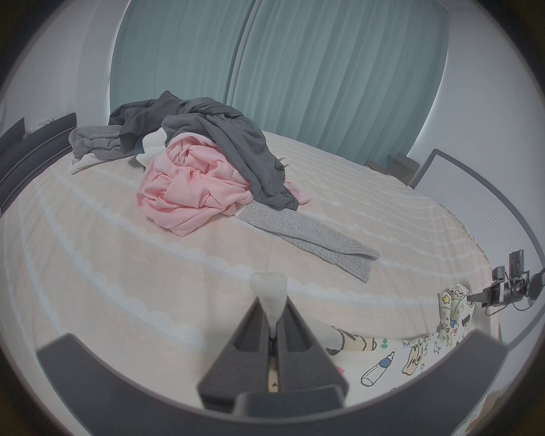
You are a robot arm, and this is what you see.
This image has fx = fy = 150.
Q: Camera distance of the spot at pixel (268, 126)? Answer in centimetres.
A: That's 110.7 cm.
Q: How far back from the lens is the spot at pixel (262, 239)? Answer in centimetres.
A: The spot at pixel (262, 239) sits about 20.2 cm away.
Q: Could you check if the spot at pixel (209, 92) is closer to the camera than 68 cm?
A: no
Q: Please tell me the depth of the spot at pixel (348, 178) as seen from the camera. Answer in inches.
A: About 22.1 in from the camera.
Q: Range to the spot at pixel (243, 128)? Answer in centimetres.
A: Around 22.9 cm.
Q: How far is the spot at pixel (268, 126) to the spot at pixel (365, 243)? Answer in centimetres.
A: Approximately 119.9 cm.
